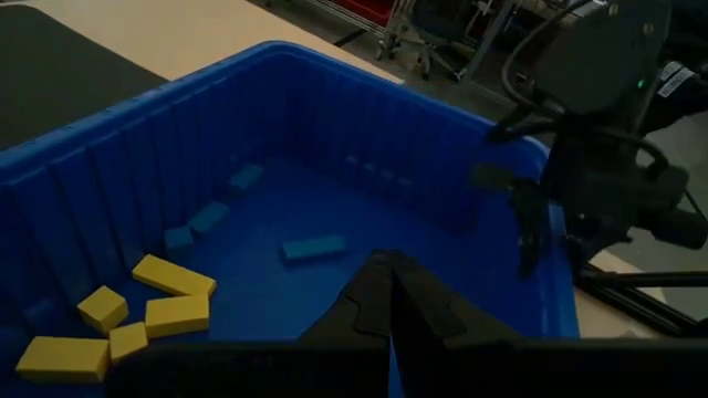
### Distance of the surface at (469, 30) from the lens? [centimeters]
Approx. 331.5 centimeters.

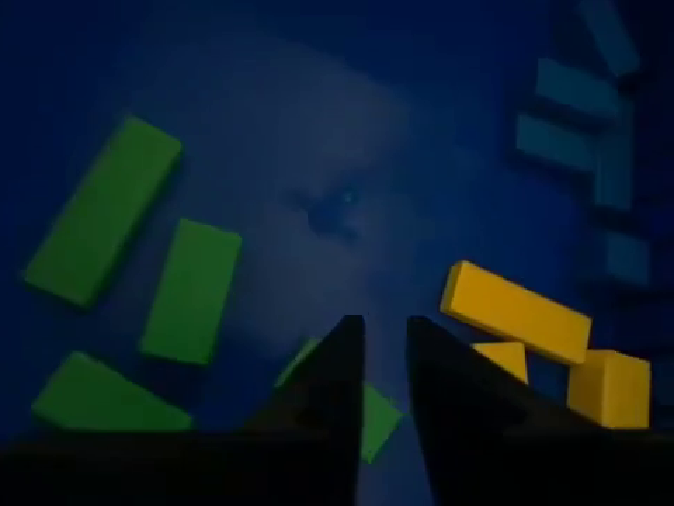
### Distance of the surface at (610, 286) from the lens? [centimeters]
Approx. 27.1 centimeters.

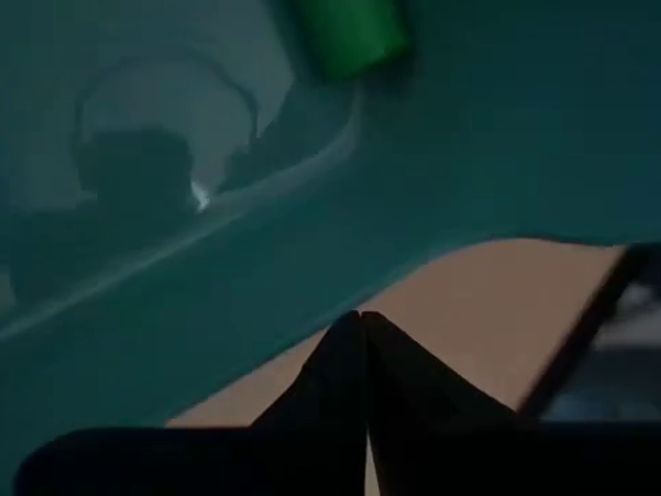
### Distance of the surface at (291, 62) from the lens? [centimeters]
Approx. 15.9 centimeters.

